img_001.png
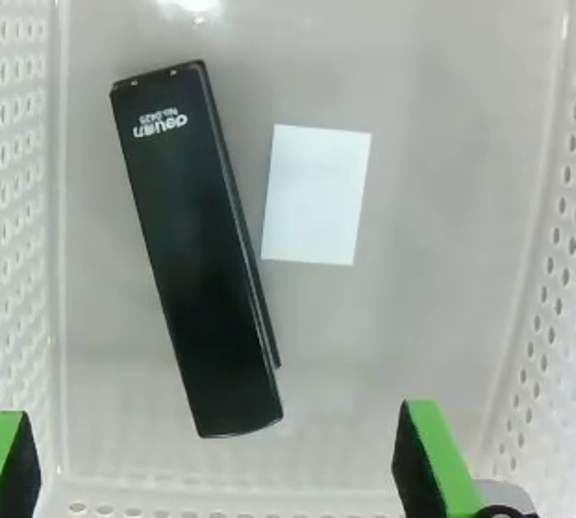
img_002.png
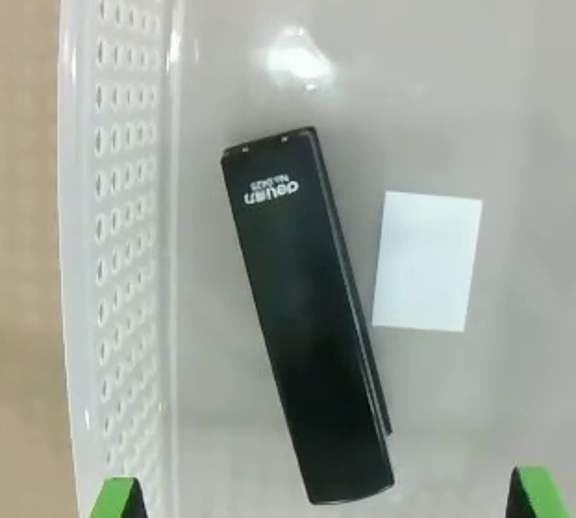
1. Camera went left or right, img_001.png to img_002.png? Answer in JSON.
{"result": "left"}
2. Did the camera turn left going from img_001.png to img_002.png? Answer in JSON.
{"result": "yes"}
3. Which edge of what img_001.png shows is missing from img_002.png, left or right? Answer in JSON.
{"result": "right"}
